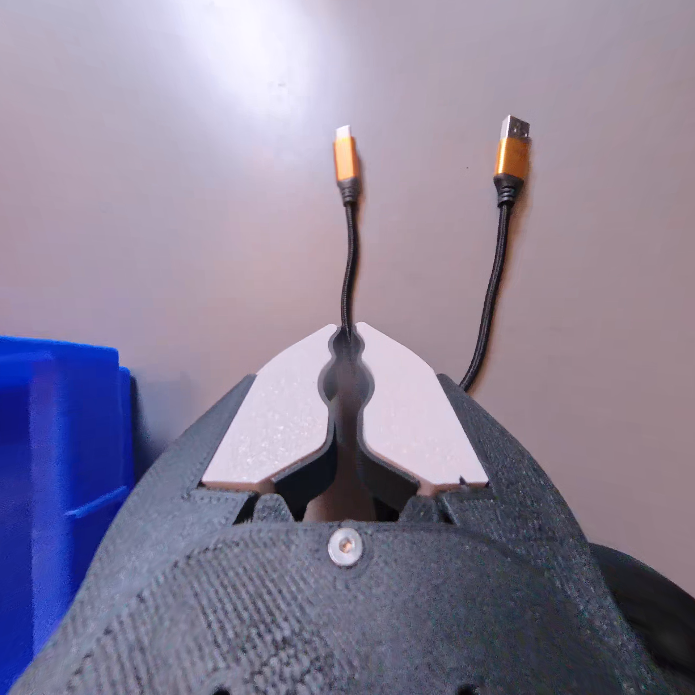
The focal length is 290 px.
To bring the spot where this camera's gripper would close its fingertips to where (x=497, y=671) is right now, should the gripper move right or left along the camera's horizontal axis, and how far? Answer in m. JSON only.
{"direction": "right", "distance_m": 0.020}

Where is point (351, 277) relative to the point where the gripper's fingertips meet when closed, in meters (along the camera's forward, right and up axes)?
(0.005, 0.002, 0.027)

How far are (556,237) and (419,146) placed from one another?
8.1cm

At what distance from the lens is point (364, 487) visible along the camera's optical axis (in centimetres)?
14.2

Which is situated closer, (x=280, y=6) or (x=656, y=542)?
(x=656, y=542)

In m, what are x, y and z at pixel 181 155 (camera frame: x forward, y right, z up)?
(0.166, -0.094, 0.109)

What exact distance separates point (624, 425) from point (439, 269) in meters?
0.107

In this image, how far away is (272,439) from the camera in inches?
2.88

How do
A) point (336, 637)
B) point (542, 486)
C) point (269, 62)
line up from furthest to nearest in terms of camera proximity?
point (269, 62)
point (542, 486)
point (336, 637)

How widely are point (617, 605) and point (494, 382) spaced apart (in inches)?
3.55

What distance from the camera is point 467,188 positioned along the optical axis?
5.67 inches

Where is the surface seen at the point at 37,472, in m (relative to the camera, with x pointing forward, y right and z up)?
(0.108, -0.115, -0.046)

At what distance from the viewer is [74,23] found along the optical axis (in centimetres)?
17.9

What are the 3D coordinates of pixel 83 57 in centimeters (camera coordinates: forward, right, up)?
(17.7, -16.1, 17.6)

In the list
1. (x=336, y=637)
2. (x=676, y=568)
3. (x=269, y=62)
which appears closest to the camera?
(x=336, y=637)

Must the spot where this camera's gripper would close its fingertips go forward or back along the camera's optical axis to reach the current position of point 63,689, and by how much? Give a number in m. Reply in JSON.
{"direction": "back", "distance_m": 0.108}

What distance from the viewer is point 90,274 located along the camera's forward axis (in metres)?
0.169

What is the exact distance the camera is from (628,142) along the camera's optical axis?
0.444 ft

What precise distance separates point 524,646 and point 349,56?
22.9cm

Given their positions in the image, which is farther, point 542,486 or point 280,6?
point 280,6

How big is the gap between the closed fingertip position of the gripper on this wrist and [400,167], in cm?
8.8

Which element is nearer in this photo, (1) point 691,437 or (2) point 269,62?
(1) point 691,437

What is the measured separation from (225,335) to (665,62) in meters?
0.248

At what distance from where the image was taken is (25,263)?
175 mm

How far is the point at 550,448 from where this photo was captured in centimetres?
13.2

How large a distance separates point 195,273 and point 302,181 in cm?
7.6

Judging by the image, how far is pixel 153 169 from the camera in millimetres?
167
